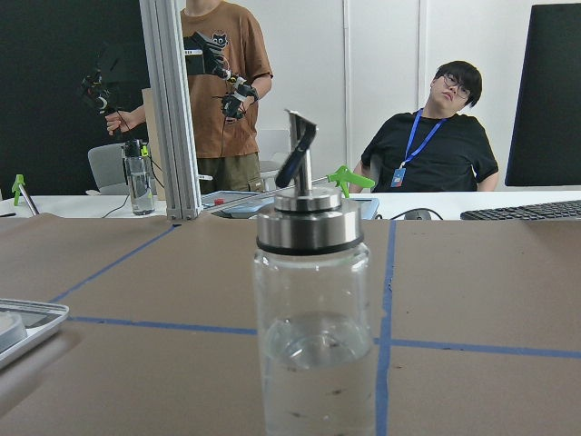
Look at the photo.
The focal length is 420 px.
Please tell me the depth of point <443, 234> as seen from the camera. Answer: 66.4 centimeters
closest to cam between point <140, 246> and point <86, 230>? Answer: Point <140, 246>
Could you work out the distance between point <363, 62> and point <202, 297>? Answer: 228.2 centimeters
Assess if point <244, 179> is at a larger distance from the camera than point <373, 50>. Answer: No
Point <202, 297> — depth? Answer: 49.5 centimeters
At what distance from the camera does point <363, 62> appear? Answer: 247.4 centimeters
